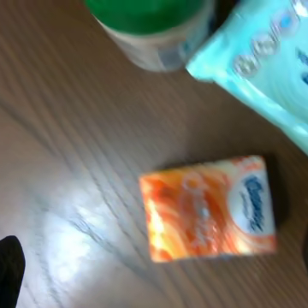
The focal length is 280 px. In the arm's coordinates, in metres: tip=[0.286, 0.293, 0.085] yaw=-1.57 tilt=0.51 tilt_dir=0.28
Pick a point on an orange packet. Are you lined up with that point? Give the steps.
Orange packet: pixel (209, 217)
Spot straight below the gripper: (173, 220)
Gap right in the picture ≈ 0.020 m
Gap up in the picture ≈ 0.002 m
Picture right, in the arm's axes = (cos(yaw), sin(yaw)) = (cos(-1.57), sin(-1.57)) = (0.001, -1.000)
Picture up, in the arm's axes = (-sin(yaw), cos(yaw)) = (1.000, 0.001)
Move = gap right · picture right + gap up · picture up = 0.020 · (0.001, -1.000) + 0.002 · (1.000, 0.001) = (0.002, -0.020) m
Goal = tip + move = (0.286, 0.293) + (0.002, -0.020) = (0.288, 0.273) m
Distance to move = √(0.002² + (-0.020)²) = 0.02010 m
Lined up (within 0.02 m)? 0.02010 ≥ 0.02, so no
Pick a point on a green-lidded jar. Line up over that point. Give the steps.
Green-lidded jar: pixel (150, 25)
Spot straight below the gripper: (173, 220)
Gap right in the picture ≈ -0.005 m
Gap up in the picture ≈ 0.091 m
Picture right, in the arm's axes = (cos(yaw), sin(yaw)) = (cos(-1.57), sin(-1.57)) = (0.001, -1.000)
Picture up, in the arm's axes = (-sin(yaw), cos(yaw)) = (1.000, 0.001)
Move = gap right · picture right + gap up · picture up = -0.005 · (0.001, -1.000) + 0.091 · (1.000, 0.001) = (0.091, 0.005) m
Goal = tip + move = (0.286, 0.293) + (0.091, 0.005) = (0.377, 0.298) m
Distance to move = √(0.091² + 0.005²) = 0.091 m
Already lined up (within 0.02 m)? 0.091 ≥ 0.02, so no
